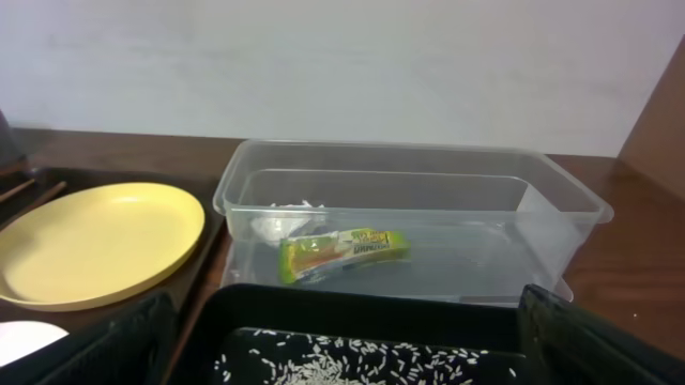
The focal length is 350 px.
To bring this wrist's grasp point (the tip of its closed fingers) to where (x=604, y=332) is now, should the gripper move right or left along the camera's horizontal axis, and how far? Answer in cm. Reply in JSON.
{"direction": "right", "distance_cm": 5.2}

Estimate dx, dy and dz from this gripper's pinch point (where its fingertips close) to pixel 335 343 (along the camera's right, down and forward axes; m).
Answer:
(-0.003, 0.084, 0.175)

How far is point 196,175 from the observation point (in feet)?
1.594

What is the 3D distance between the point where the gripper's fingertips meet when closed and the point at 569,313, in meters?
0.055

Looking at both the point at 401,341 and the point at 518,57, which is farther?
the point at 518,57

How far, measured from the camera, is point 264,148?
0.349 m

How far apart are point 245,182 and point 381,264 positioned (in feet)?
0.493

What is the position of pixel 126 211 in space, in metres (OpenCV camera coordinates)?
(-0.245, 0.023, 0.398)

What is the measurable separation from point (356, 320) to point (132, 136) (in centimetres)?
52.6

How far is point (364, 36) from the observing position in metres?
0.527

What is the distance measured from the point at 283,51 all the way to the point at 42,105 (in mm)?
416

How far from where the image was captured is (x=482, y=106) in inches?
22.97

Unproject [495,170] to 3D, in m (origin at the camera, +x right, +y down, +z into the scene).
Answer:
(0.170, -0.022, 0.379)

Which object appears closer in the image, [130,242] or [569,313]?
[569,313]

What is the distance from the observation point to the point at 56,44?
1.723ft

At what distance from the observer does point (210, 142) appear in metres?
0.584

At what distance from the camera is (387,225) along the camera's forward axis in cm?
28.9

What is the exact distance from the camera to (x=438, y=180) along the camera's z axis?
0.384 metres

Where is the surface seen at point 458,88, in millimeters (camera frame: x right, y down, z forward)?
(196, -169, 568)

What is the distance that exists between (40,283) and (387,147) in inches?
13.55

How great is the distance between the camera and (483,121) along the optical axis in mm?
597

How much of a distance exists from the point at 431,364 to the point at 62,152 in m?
0.589

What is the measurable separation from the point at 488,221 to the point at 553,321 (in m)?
0.221

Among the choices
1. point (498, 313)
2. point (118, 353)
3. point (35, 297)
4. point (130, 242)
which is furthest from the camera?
point (130, 242)

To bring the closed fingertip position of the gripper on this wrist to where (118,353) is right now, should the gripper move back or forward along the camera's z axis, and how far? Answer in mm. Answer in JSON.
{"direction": "back", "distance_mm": 22}

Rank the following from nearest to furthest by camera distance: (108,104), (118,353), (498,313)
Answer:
1. (118,353)
2. (498,313)
3. (108,104)

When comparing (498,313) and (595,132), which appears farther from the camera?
(595,132)
